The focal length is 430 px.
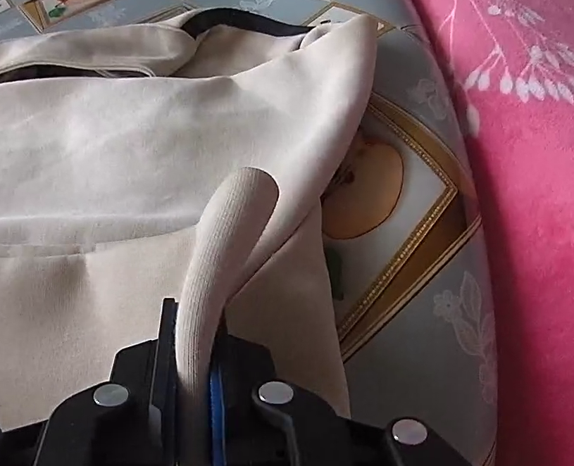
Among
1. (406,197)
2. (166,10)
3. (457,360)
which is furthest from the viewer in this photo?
(166,10)

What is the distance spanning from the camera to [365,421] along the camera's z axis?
0.495 ft

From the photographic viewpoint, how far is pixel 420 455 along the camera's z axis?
0.066 meters

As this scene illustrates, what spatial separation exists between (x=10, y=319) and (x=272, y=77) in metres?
0.197

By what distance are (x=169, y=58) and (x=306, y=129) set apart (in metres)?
0.130

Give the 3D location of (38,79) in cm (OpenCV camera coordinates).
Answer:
(-17.3, -11.0, 25.7)

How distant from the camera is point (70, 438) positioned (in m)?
0.060

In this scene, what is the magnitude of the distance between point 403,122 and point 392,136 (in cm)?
1.3

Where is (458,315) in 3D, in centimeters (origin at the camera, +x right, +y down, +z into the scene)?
(7.4, 3.5, 17.2)

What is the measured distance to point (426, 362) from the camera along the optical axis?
16.2cm

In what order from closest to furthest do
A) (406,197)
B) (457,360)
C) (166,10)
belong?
(457,360), (406,197), (166,10)

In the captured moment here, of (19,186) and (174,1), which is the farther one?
(174,1)

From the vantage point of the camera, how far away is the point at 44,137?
0.781 feet

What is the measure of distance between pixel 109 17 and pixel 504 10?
37.5 cm

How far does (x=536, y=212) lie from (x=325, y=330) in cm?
13.8

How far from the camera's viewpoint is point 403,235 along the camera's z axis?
0.637ft

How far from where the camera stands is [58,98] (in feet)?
0.827

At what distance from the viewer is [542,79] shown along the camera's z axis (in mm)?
251

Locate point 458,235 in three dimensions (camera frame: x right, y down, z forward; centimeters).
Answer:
(8.2, 0.2, 19.5)

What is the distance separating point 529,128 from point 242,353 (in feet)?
0.753

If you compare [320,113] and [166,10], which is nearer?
[320,113]

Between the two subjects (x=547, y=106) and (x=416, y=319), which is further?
(x=547, y=106)

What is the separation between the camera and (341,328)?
17.5 centimetres
